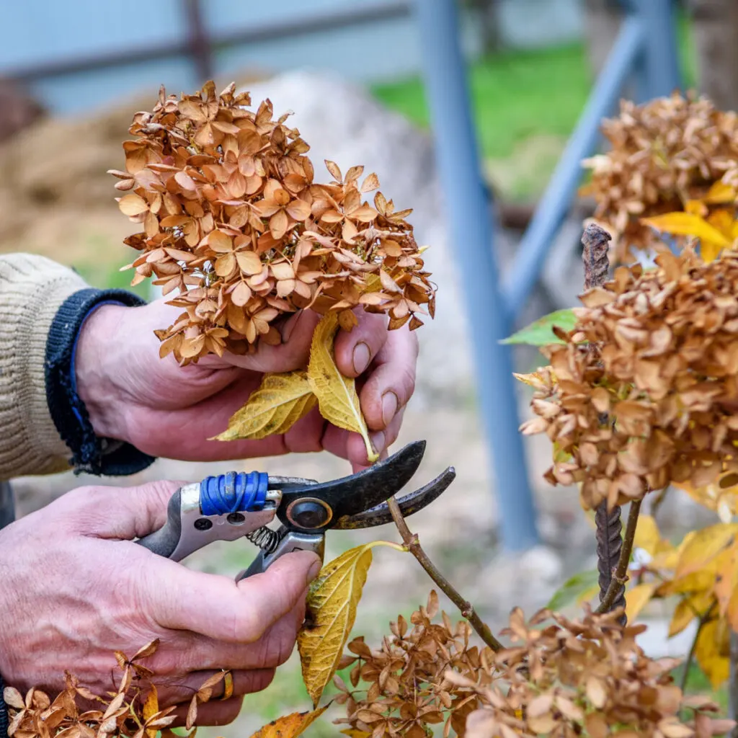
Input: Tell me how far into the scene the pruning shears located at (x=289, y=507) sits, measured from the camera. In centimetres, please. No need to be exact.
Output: 60 cm
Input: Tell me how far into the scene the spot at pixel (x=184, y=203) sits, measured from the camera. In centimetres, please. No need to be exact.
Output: 57 cm
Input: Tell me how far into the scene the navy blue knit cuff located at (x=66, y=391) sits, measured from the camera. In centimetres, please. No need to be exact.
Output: 77 cm
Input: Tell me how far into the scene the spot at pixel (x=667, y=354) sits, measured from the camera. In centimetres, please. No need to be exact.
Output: 49 cm
